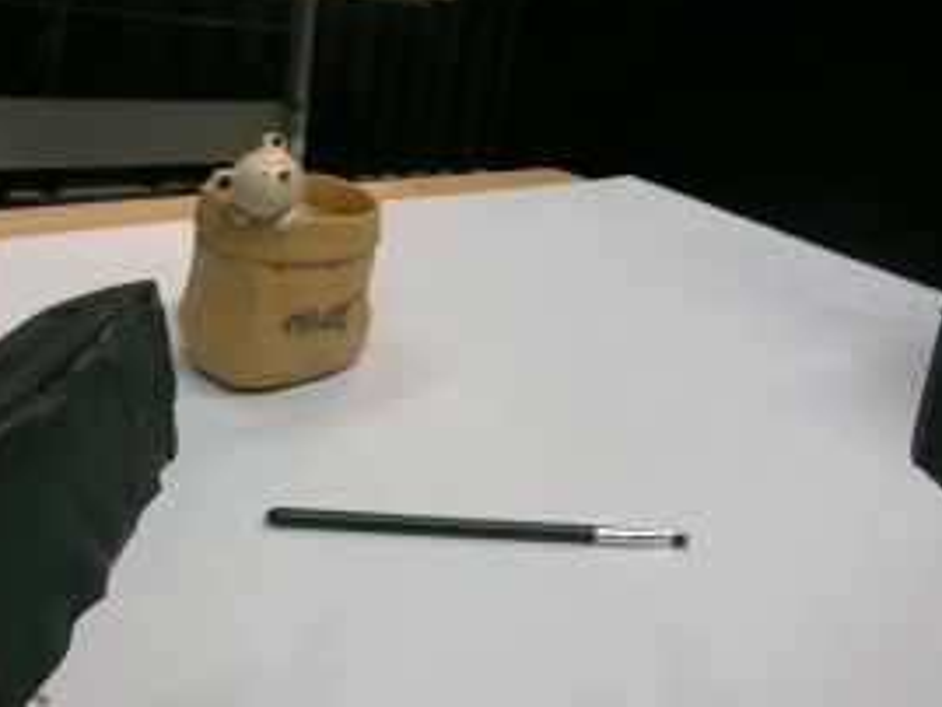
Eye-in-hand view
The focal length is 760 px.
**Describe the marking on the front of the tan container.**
Dark cursive-style lettering

**Let's figure out how wide the pot at pixel [278, 288] is. Answer in inches. No need to be exact. Return JSON.**
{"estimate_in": 3}

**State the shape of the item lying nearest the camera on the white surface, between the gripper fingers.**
Long, thin and straight

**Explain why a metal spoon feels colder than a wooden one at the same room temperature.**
Metal conducts heat away from your hand faster than wood does.

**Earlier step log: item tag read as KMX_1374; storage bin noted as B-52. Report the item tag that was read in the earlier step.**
KMX_1374

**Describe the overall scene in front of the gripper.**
A white-covered table holds a tan, sack-shaped container with a small bear figure at its rim, and a thin dark brush lies in front of it. Dark gripper fingers show at the left and right edges. The background is mostly dark, with a pale horizontal panel at the upper left.

**Let me know the depth of the pot at pixel [278, 288]. Answer in inches. No need to be exact. Return JSON.**
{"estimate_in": 12}

